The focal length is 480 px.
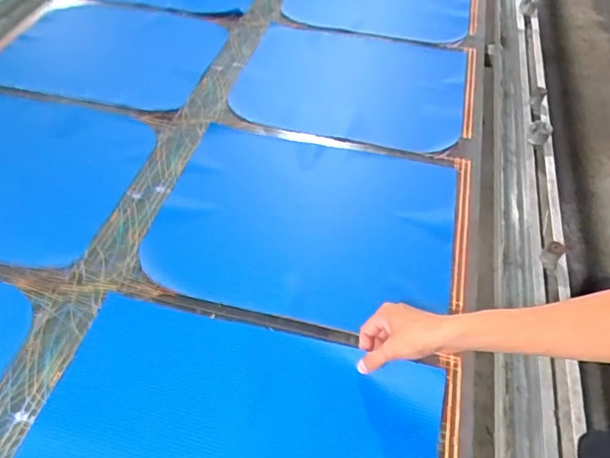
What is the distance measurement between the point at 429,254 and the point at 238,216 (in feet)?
1.10

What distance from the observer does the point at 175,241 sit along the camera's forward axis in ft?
2.56

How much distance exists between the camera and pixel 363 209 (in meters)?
0.84

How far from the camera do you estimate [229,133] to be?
95.5 cm

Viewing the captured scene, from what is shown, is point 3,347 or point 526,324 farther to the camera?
point 3,347

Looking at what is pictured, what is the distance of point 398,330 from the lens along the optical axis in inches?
22.49

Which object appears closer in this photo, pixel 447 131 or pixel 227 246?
pixel 227 246

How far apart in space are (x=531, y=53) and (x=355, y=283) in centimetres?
66.3

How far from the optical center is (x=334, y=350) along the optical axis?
643 millimetres

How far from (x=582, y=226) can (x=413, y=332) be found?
60.29 inches

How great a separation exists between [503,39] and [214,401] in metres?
1.09

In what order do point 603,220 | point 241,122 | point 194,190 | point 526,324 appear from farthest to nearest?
point 603,220
point 241,122
point 194,190
point 526,324

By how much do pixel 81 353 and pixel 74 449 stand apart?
13.1cm

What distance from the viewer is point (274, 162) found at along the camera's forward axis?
916mm

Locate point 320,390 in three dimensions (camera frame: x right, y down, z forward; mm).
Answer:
(20, 207, 617)

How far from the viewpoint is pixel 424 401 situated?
1.951ft

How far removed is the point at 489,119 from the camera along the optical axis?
3.087 feet

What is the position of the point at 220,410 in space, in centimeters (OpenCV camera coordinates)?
(-10.7, 23.0, 60.9)

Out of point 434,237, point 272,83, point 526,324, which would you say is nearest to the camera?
point 526,324

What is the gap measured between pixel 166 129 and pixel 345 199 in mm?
399

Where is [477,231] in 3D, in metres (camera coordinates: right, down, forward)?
(0.280, 0.004, 0.782)

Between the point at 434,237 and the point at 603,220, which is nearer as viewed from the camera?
the point at 434,237

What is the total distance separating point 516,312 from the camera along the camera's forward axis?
508mm
